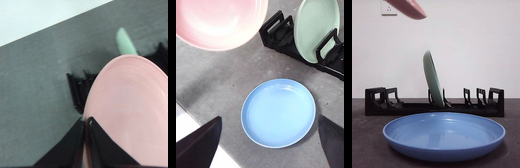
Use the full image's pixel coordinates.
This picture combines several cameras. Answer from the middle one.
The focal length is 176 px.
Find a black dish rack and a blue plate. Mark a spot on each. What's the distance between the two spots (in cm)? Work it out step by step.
Black dish rack: pixel (337, 60), depth ~ 52.2 cm
Blue plate: pixel (278, 111), depth ~ 47.7 cm
Difference in the image plane ~ 22.5 cm
Depth difference = 52.2 - 47.7 = 4.5 cm
Total distance = sqrt(difference in the image plane**2 + depth difference**2) = sqrt(22.5**2 + 4.5**2) = 22.9 cm
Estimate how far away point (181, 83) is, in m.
0.65
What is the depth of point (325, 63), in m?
0.52
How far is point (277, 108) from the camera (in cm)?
48.5
